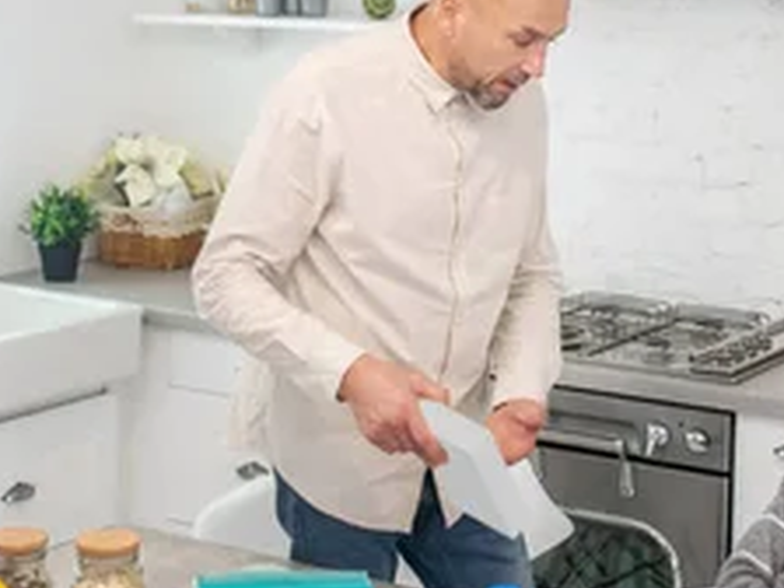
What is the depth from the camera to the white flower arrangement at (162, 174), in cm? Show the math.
Opposite edges: (88, 174), (221, 186)
True size parallel to the image plane ≈ 34.8 cm
Size in pixels = sqrt((221 - 88)^2 + (186 - 174)^2) = 134 px
Focal length ≈ 2130 px
Distance from the camera = focal length * true size / size in pixels = 2130 * 34.8 / 134 = 553.2 cm
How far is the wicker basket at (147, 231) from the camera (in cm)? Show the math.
Opposite edges: (93, 244), (206, 234)
True size parallel to the image plane ≈ 29.1 cm
Size in pixels = sqrt((206 - 93)^2 + (244 - 234)^2) = 113 px
Distance from the camera = focal length * true size / size in pixels = 2130 * 29.1 / 113 = 548.5 cm
